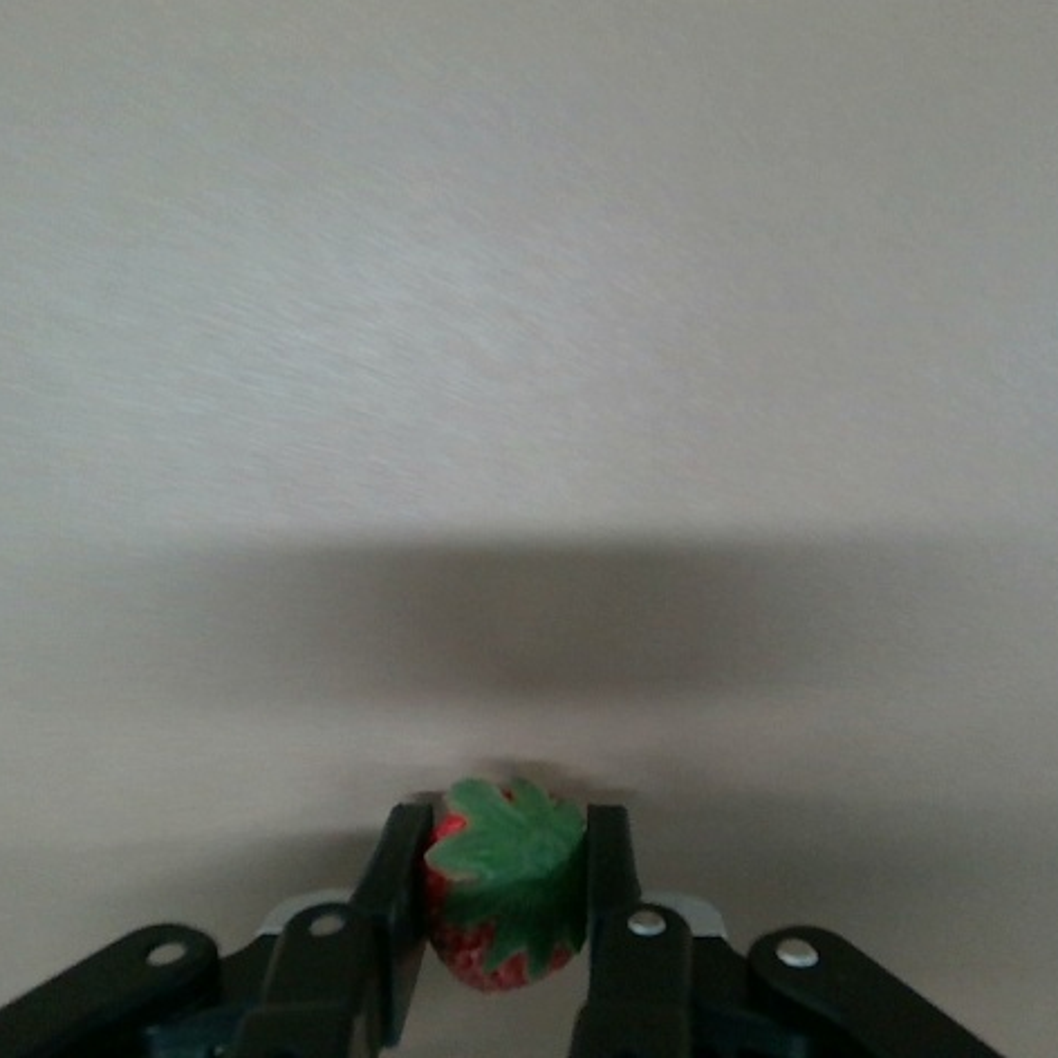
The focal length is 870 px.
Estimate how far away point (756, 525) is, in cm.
16.3
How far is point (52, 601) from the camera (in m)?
0.154
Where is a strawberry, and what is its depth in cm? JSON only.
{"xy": [505, 850], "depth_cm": 13.7}
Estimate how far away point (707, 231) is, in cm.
15.9
